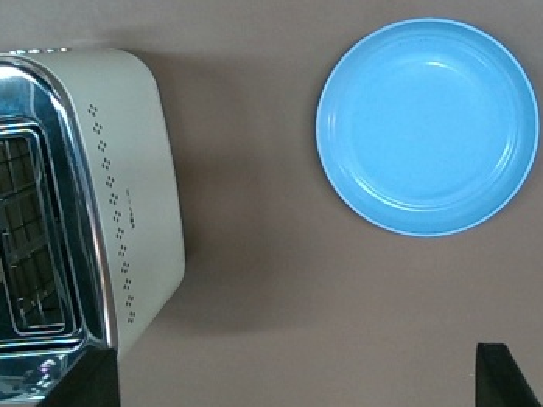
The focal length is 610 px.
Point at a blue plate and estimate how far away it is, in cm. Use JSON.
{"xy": [430, 107], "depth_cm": 55.3}
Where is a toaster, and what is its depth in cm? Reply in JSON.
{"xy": [63, 134], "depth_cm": 39.7}
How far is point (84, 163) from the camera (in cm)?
40.6
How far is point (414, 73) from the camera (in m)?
0.549
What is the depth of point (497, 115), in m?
0.549
